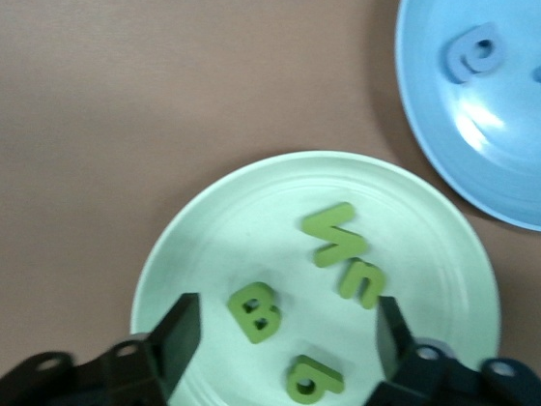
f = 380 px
How far does the camera sit from the green plate near (239, 236) (cm)? Round it. Write numbers in words.
Answer:
twenty-one centimetres
The green plate near (239, 236), left or right of the fingertips, and how much (cm)? Round it. Write numbers in words.
Answer:
left three centimetres
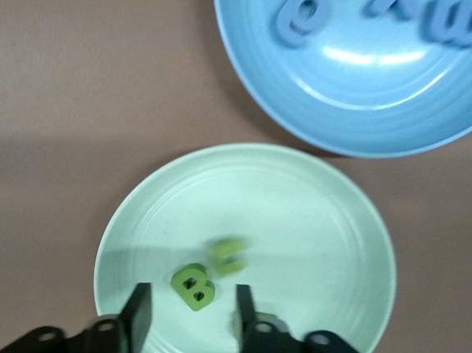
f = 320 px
How far does the camera sit from the green plate near (320, 270) (cm)? Round it. Write numbers in words.
Answer:
twenty-three centimetres
The blue letter near (294, 21), left or right of the fingertips, and how much (cm)? Round it. Write numbers in words.
Answer:
right six centimetres
